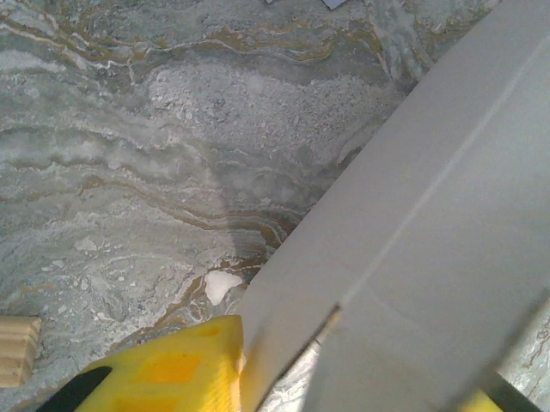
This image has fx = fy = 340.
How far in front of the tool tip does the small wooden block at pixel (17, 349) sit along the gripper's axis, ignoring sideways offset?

4.1 cm.

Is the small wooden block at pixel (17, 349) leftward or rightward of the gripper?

Left.

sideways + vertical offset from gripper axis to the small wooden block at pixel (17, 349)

Left 12.4 cm, then down 5.6 cm.

